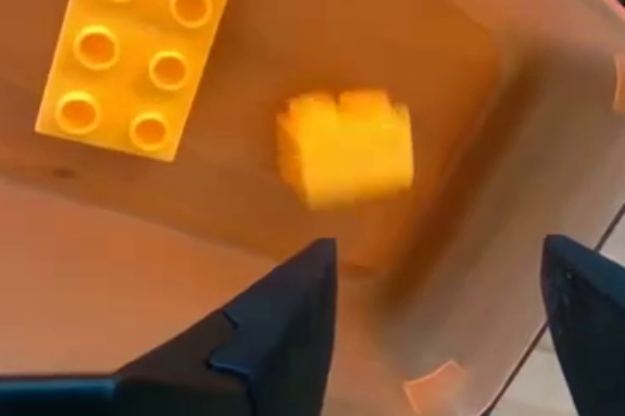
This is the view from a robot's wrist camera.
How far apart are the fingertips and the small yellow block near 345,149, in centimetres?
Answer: 5.7 centimetres
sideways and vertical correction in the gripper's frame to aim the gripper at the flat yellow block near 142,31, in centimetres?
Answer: left: 6.8 centimetres, up: 3.9 centimetres
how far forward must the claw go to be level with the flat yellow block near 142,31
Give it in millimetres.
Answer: 35 millimetres
